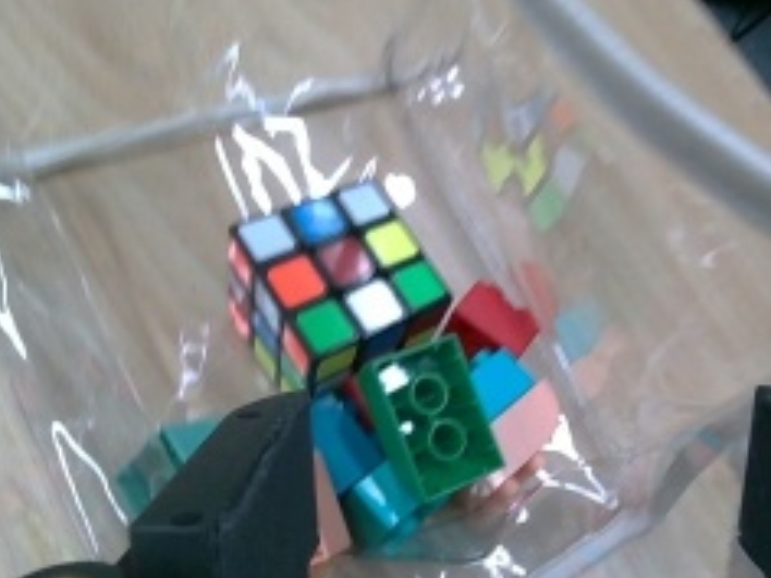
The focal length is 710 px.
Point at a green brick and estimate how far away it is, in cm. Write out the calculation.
Position in the image: (432, 419)
Endpoints: (404, 351), (456, 492)
Size in the image = √((456 - 404)² + (492 - 351)²) = 150 px
Real size ≈ 5.0 cm
Depth = focal length · real size / size in the image = 710 · 5.0 / 150 = 23.7 cm
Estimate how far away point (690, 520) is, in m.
0.30
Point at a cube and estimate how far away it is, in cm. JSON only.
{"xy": [334, 289], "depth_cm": 23.2}
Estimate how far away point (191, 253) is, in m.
0.29
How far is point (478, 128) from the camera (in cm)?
35.2
